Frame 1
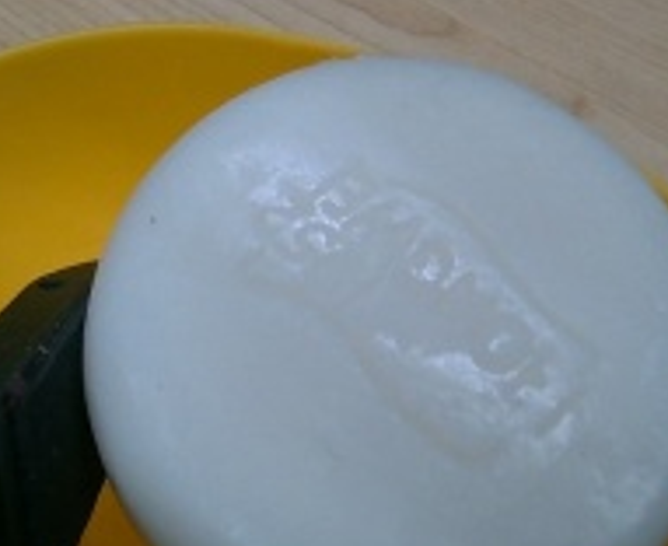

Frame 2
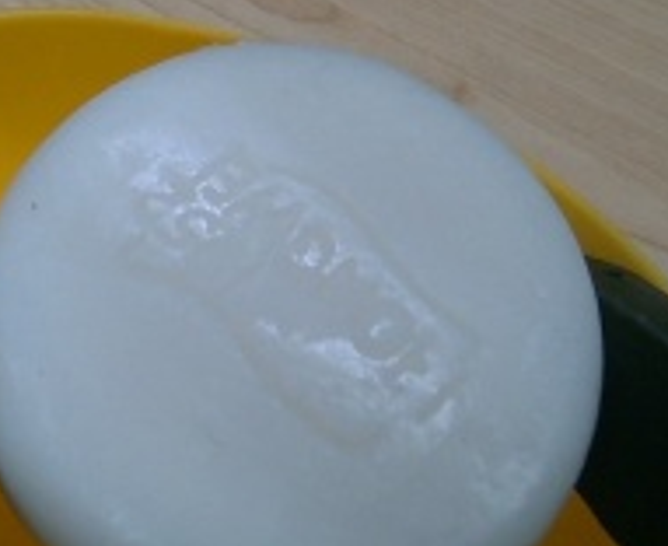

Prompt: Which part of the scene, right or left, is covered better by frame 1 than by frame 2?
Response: Left

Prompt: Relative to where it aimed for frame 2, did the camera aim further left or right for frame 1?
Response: Left

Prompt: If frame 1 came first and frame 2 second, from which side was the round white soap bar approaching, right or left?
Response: Right

